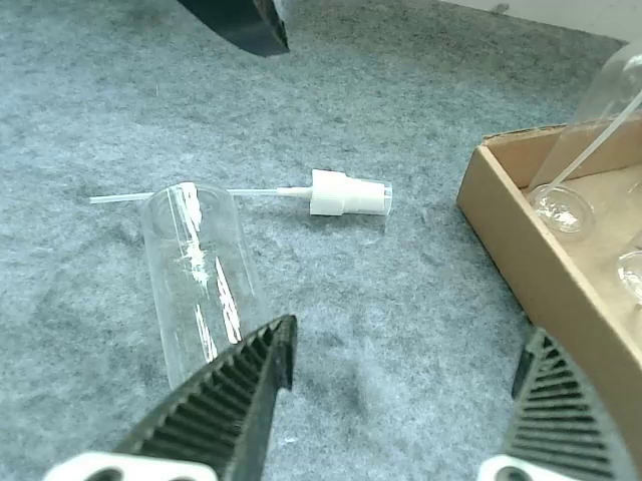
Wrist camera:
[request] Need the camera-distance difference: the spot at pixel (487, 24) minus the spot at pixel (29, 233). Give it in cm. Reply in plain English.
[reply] It's 15.3 cm deeper.
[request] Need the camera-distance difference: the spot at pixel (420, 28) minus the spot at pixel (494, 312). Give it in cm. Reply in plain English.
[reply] It's 14.6 cm deeper.
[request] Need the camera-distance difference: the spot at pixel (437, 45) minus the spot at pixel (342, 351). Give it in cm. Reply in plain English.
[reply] It's 15.1 cm deeper.
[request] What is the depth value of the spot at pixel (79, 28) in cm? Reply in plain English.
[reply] The spot at pixel (79, 28) sits about 32.4 cm away.
